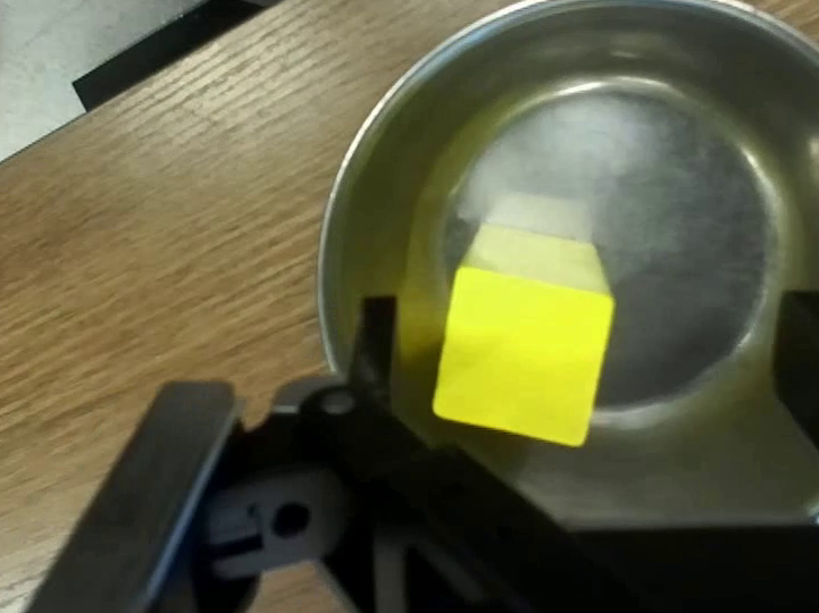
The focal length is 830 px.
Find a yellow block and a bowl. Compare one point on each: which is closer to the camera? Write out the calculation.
Yellow block: pixel (529, 316), depth: about 15.4 cm
Bowl: pixel (631, 103), depth: about 20.0 cm
Comparison: 15.4 < 20.0
Closer to the camera: yellow block
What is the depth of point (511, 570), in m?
0.081
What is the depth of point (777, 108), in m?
0.172
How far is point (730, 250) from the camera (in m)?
0.205
